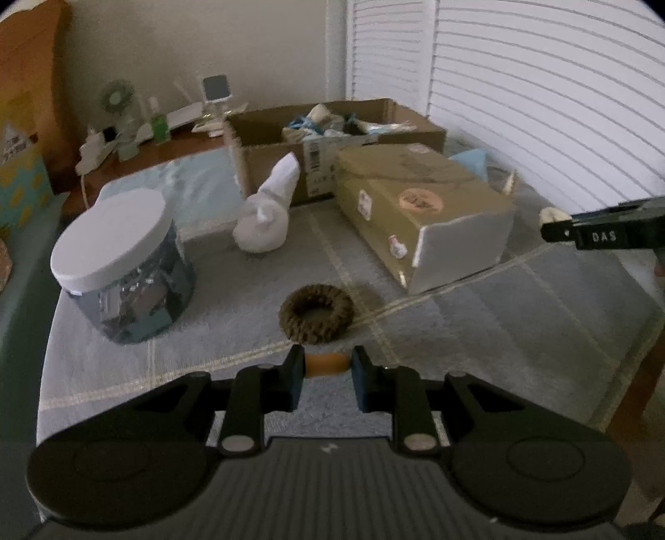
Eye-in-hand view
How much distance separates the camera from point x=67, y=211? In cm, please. 47.6 cm
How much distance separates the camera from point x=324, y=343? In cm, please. 18.7 cm
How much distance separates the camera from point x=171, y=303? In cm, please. 19.7 cm
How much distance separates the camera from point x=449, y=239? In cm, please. 18.5 cm
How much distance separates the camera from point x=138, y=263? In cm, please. 15.8 cm
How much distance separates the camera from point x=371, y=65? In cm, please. 71.0 cm
